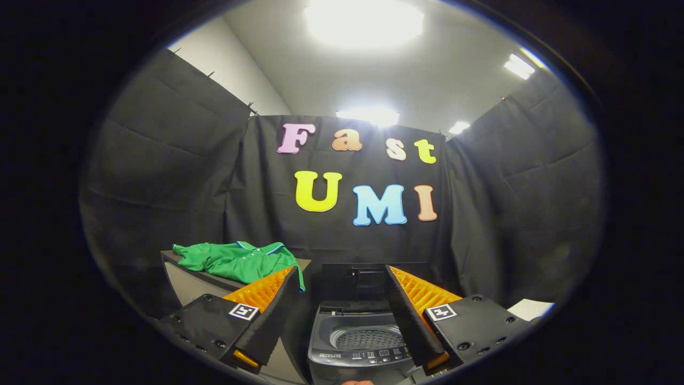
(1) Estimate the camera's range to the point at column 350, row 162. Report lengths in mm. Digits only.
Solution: 1206
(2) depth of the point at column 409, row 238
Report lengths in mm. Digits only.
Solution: 1079
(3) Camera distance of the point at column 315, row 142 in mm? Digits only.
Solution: 1202
